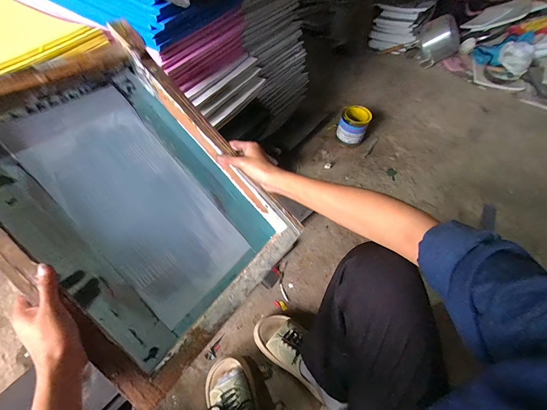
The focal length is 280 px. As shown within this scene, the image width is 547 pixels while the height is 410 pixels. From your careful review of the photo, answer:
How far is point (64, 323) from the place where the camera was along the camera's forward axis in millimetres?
302

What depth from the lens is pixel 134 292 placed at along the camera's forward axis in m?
0.384

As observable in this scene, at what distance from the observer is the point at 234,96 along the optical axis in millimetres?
831

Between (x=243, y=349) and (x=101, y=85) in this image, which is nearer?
(x=101, y=85)

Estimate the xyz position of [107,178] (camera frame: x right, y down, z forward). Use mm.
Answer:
(-254, -41, 424)

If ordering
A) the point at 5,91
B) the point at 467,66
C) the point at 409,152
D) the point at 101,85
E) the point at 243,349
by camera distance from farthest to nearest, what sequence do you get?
1. the point at 467,66
2. the point at 409,152
3. the point at 243,349
4. the point at 101,85
5. the point at 5,91

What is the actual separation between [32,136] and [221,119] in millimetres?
513

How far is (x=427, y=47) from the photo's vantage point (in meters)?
1.486

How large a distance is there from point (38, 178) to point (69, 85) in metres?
0.159

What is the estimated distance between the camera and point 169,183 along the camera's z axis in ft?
1.532

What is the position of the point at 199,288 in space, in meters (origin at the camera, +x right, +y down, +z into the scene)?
(-0.117, 0.131, 0.434)

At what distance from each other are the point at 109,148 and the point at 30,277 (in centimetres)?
21.4

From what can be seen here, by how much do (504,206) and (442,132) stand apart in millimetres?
382

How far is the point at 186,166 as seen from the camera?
1.598ft

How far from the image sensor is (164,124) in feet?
1.620

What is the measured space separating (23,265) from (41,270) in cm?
2.1

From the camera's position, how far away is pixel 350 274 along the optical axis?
0.394 metres

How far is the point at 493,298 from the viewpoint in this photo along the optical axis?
0.235m

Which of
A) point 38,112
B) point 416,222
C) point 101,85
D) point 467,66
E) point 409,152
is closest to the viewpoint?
point 416,222

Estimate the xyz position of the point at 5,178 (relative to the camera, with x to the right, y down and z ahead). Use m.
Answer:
(-0.354, -0.035, 0.365)

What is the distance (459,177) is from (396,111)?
1.231 ft

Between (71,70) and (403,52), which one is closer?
(71,70)

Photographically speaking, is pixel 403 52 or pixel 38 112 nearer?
pixel 38 112
